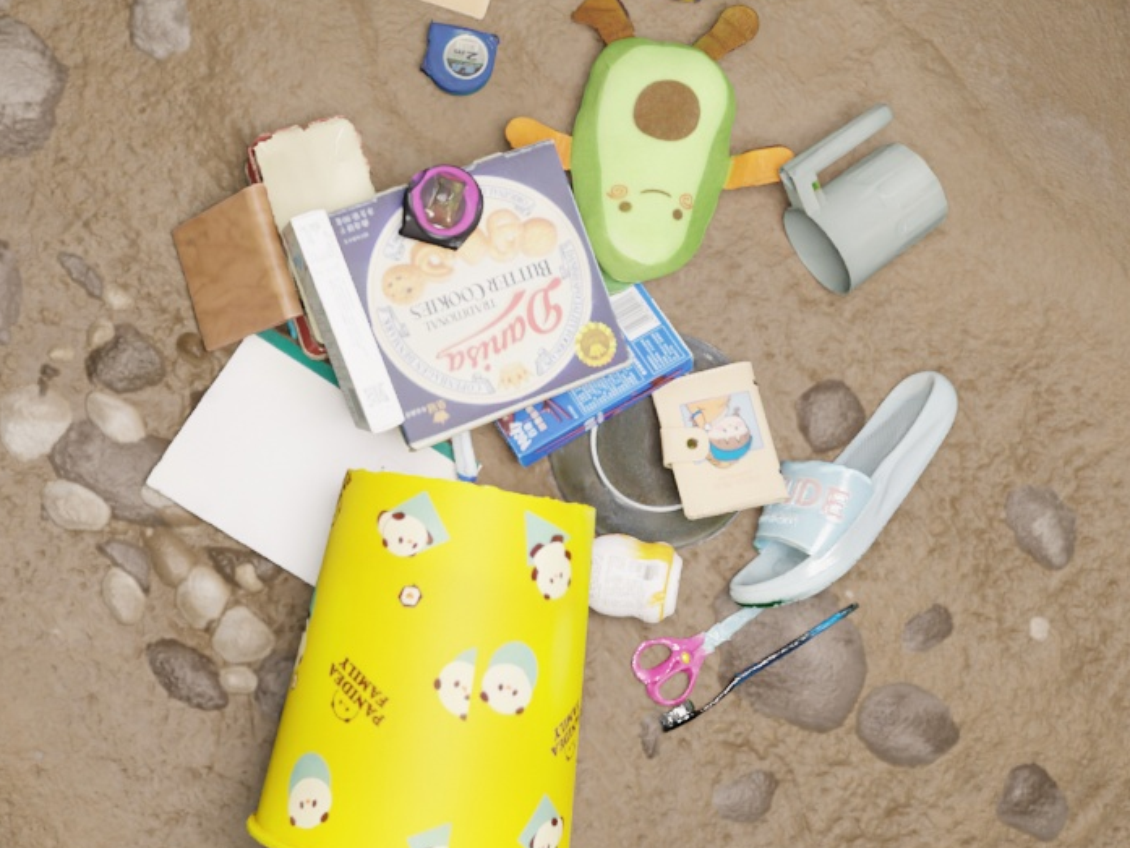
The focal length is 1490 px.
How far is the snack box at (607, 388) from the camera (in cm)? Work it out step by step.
Edges: (497, 426), (670, 322)
Actual size across the line of sight ≈ 15.7 cm
Size in the image = √((670 − 497)² + (426 − 322)²) = 202 px
Distance = focal length × actual size ÷ size in the image = 1490 × 15.7 ÷ 202 = 115.8 cm
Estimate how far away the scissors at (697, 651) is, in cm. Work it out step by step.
Edges: (750, 606), (665, 707)
Actual size across the line of sight ≈ 10.6 cm
Size in the image = √((750 − 665)² + (707 − 606)²) = 132 px
Distance = focal length × actual size ÷ size in the image = 1490 × 10.6 ÷ 132 = 119.7 cm
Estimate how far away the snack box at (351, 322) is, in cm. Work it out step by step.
Edges: (298, 215), (381, 432)
Actual size across the line of sight ≈ 16.3 cm
Size in the image = √((381 − 298)² + (432 − 215)²) = 232 px
Distance = focal length × actual size ÷ size in the image = 1490 × 16.3 ÷ 232 = 104.7 cm
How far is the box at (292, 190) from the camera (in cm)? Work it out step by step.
Edges: (261, 134), (323, 355)
Actual size across the line of sight ≈ 17.2 cm
Size in the image = √((323 − 261)² + (355 − 134)²) = 230 px
Distance = focal length × actual size ÷ size in the image = 1490 × 17.2 ÷ 230 = 111.4 cm
